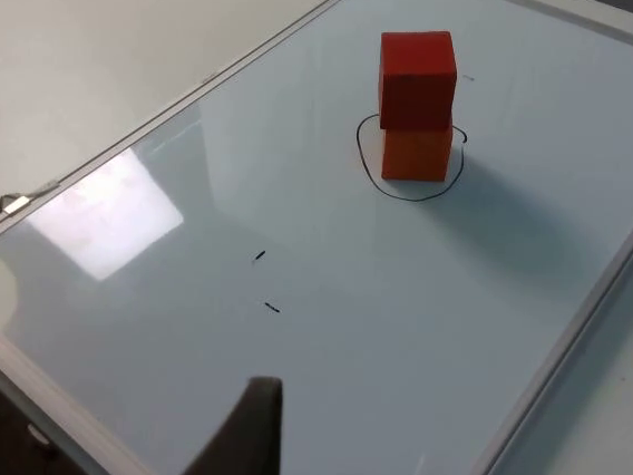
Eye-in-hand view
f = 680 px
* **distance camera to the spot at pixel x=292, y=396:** 41cm.
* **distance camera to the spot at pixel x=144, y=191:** 53cm.
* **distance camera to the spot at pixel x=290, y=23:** 69cm.
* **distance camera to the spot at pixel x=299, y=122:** 58cm.
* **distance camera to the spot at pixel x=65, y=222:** 51cm.
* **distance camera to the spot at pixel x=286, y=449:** 39cm.
